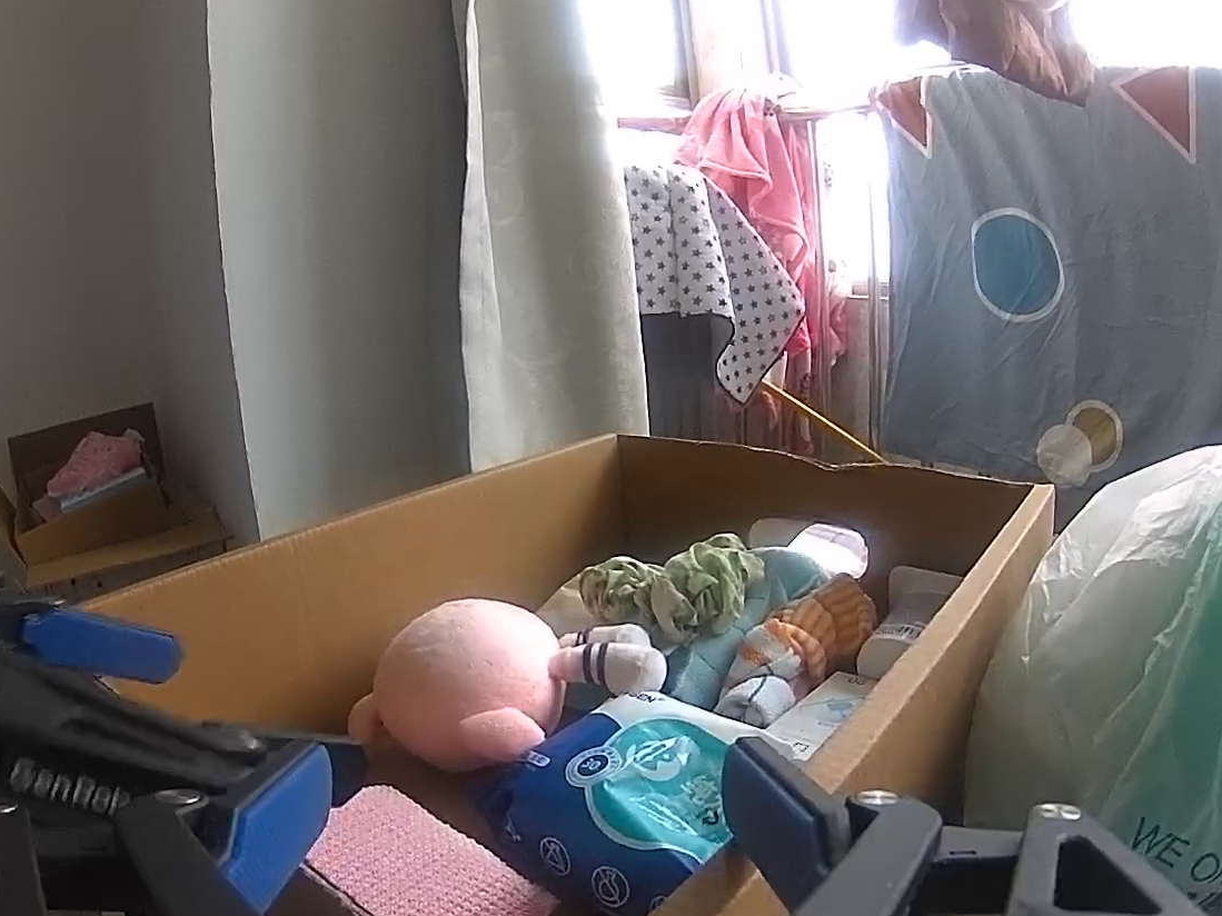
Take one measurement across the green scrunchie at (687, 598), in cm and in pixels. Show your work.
Physical size ≈ 9.8 cm
Edges: (590, 612), (764, 574)
Size in the image = √((764 - 590)² + (612 - 574)²) = 178 px
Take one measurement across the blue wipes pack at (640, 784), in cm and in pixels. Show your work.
Physical size ≈ 10.2 cm
Edges: (530, 879), (719, 716)
Size in the image = √((719 - 530)² + (879 - 716)²) = 250 px
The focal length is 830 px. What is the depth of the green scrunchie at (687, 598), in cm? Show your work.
Distance = focal length × physical size / size in the image = 830 × 9.8 / 178 = 45.7 cm
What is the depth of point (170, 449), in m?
1.180
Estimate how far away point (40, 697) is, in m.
0.157
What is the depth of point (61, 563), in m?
0.959
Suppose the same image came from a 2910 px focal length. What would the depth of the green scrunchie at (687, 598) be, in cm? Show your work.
Distance = focal length × physical size / size in the image = 2910 × 9.8 / 178 = 160.2 cm
